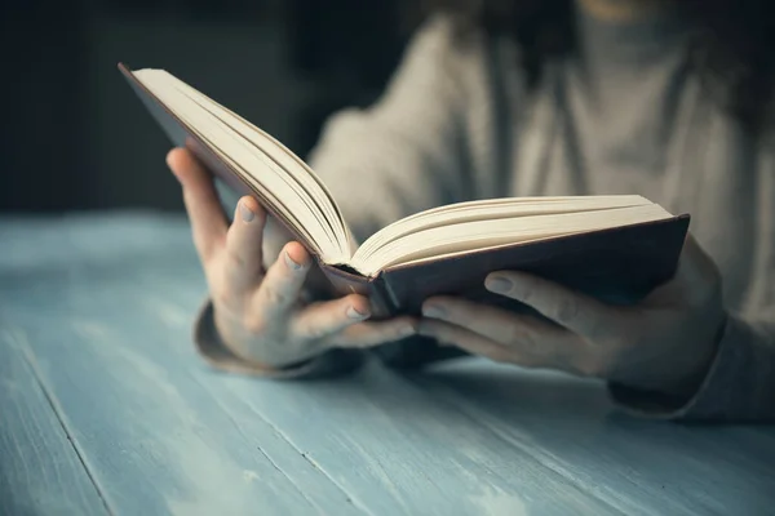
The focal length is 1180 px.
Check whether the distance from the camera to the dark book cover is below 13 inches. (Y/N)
N

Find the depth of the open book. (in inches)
~19.4 inches

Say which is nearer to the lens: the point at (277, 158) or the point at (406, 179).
the point at (277, 158)

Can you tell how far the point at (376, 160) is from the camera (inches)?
~28.6 inches

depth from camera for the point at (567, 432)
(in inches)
~22.3 inches

